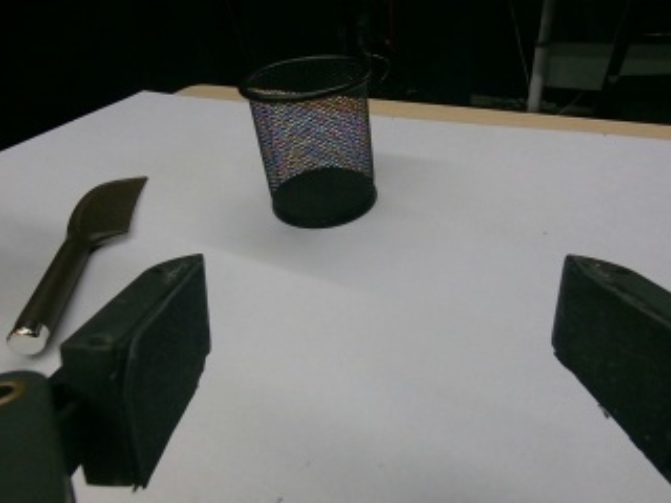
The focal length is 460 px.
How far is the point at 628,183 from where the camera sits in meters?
0.333

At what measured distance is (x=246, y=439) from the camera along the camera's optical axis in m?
0.206

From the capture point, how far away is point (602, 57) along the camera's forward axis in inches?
55.42

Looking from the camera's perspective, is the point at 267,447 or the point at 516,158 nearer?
the point at 267,447

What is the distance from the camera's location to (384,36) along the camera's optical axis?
1943 millimetres

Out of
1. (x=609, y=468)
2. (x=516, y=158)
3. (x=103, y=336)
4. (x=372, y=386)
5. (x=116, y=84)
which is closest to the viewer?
(x=103, y=336)

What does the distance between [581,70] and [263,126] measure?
1.522 meters

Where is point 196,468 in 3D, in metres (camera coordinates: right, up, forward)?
(-0.060, -0.094, 0.197)

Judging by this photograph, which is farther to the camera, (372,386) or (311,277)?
(311,277)

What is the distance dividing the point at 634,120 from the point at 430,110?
0.583 m

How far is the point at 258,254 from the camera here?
0.316 metres

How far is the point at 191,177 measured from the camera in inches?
16.74

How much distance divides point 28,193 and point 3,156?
0.130 m

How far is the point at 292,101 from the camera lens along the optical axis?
0.895ft

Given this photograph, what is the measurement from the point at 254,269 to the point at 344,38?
1.580 m

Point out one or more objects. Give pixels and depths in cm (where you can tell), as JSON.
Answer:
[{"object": "comb", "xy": [74, 260], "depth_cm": 31.7}, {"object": "mesh cup", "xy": [317, 143]}]

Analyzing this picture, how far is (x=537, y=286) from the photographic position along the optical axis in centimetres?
26.0

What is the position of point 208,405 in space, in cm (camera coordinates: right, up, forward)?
(-6.2, -7.5, 22.2)
